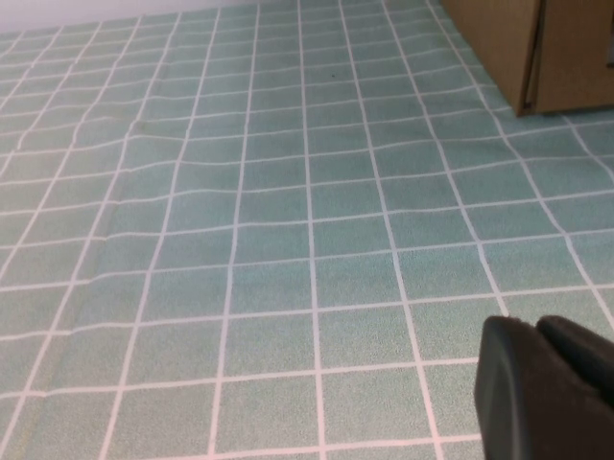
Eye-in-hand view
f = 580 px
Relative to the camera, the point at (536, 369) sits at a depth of 3.6 inches.
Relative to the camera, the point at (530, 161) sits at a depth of 15.1 inches.
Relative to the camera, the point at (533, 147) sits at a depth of 15.6 inches.
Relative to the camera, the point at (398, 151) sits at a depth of 16.0 inches.
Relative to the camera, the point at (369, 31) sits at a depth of 22.8 inches.
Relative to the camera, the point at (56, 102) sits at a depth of 20.5 inches.
